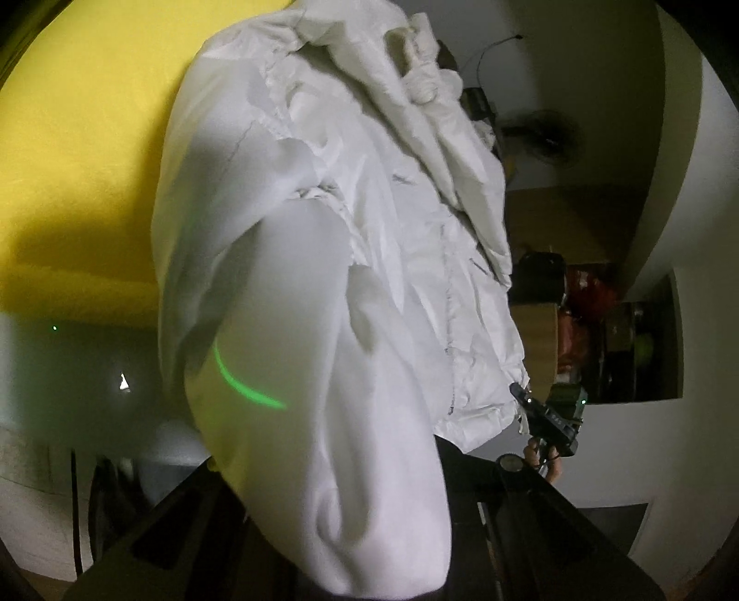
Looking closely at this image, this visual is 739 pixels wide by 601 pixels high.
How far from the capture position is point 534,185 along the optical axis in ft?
7.11

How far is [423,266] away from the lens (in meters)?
0.24

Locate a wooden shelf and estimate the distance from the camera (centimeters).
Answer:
[538,352], 160.5 centimeters

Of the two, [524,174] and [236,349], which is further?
[524,174]

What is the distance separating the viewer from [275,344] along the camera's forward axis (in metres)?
0.06

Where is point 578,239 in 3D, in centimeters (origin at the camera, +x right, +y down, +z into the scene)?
(178.9, -59.3, 181.5)

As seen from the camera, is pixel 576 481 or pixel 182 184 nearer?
pixel 182 184

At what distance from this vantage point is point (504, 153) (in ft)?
5.49

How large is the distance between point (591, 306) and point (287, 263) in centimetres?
225.1

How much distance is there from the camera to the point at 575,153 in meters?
1.35

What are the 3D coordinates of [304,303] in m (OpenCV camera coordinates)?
(-0.014, -0.002, 0.066)

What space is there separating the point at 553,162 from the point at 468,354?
6.810ft

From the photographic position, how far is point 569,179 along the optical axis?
6.254 feet

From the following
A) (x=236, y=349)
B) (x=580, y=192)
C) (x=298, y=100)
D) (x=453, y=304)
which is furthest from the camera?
(x=580, y=192)

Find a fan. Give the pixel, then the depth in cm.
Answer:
[550,134], 133.1 cm

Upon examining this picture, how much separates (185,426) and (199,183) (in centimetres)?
11.8

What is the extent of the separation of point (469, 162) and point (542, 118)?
1877mm

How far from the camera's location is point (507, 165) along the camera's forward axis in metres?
1.76

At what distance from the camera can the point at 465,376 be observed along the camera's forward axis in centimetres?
33.0

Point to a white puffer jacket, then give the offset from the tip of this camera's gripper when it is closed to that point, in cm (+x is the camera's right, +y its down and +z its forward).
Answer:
[370, 222], offset (0.4, -8.5, 2.5)
